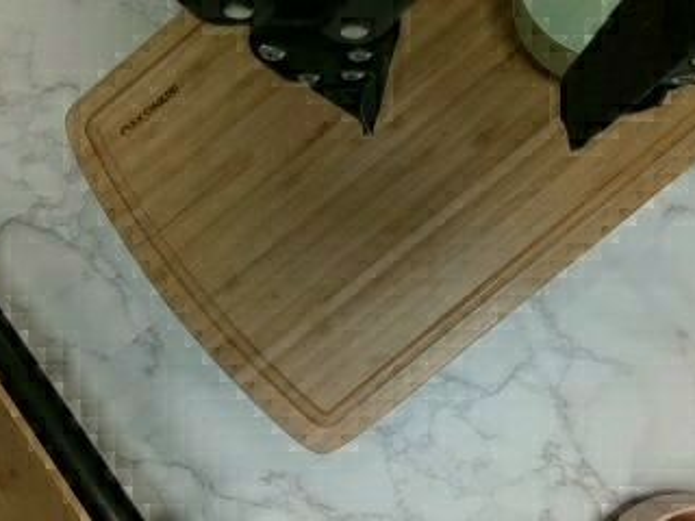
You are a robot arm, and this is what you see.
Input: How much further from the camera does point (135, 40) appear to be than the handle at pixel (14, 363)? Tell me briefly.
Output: It's 11.0 cm deeper.
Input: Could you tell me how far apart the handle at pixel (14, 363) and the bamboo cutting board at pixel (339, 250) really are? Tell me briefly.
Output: It comes to 19.8 cm.
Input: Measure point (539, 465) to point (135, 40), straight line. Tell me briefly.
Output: That's roughly 39.5 cm.
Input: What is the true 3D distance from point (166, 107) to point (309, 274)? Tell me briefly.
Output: They're about 15.5 cm apart.
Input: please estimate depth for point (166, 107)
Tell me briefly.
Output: Looks like 45.9 cm.
